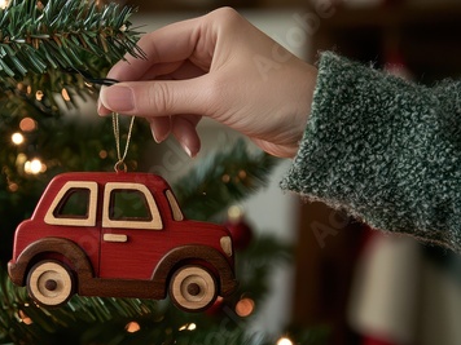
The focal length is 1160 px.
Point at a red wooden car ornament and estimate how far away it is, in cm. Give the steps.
Location: (119, 244)
Opposite edges: (16, 231), (233, 257)
Size in pixels = sqrt((233 - 16)^2 + (257 - 231)^2) = 219 px
True size ≈ 13.0 cm
Distance = focal length * true size / size in pixels = 1160 * 13.0 / 219 = 68.9 cm
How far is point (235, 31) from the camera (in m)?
0.699
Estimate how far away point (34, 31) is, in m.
0.648
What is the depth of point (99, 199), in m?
0.688
